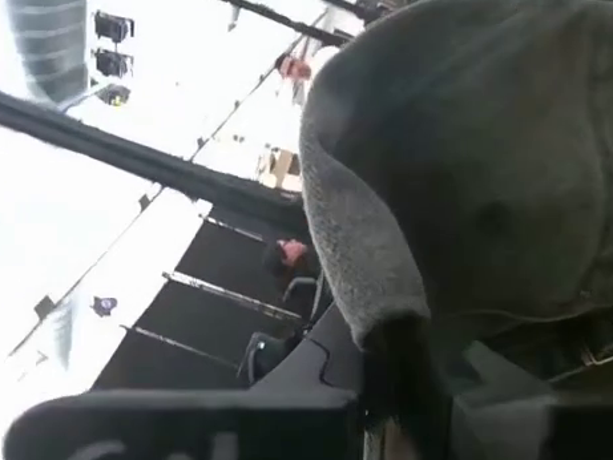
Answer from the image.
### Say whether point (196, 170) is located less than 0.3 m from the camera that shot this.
No

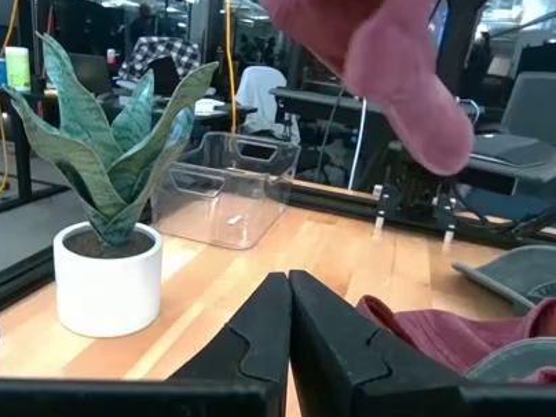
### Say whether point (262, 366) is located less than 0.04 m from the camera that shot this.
No

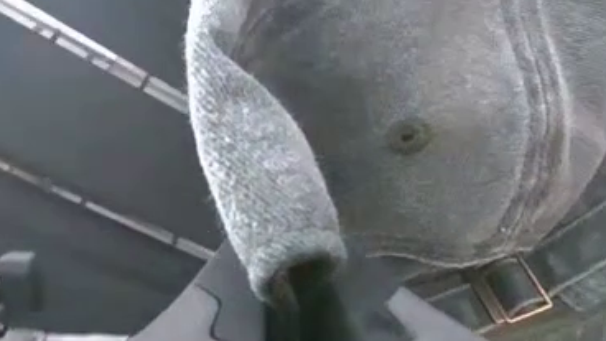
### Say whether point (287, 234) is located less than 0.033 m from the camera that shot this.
No

